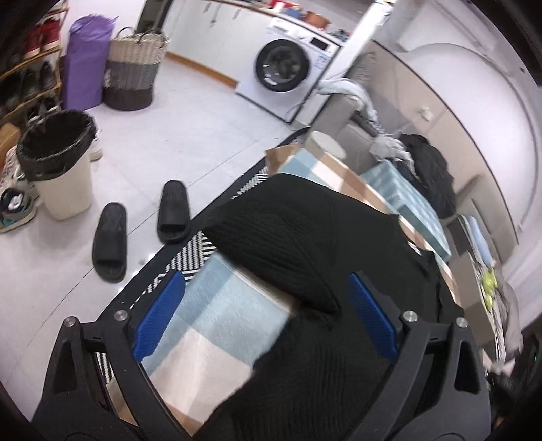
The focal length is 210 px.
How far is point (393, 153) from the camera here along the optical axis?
133.3 cm

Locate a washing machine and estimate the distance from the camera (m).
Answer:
(287,74), 1.725 m

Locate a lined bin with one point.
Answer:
(57,163)

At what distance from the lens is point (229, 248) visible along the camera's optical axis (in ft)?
0.748

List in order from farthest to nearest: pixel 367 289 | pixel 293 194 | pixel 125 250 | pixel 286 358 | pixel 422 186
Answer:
pixel 422 186, pixel 125 250, pixel 293 194, pixel 286 358, pixel 367 289

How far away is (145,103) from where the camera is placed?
1157 mm

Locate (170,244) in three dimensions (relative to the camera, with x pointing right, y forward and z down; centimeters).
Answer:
(-36.2, 73.1, 11.1)

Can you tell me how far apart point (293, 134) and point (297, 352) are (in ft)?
6.270

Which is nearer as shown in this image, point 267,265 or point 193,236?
point 267,265

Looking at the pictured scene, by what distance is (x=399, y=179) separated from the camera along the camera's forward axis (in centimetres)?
123.4

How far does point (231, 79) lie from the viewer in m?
1.988

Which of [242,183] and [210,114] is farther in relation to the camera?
[210,114]

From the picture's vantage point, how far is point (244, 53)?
1748 mm

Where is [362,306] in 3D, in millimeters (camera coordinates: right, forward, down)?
(50, 92, 47)

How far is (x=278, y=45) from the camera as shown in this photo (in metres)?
1.529

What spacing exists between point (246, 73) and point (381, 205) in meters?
2.008

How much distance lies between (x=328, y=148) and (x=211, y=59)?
1802mm

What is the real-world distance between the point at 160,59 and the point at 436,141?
9.191 feet

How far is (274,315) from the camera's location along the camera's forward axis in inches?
8.30

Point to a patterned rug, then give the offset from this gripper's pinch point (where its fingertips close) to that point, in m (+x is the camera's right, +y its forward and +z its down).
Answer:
[189, 258], offset (-0.283, 0.604, 0.128)
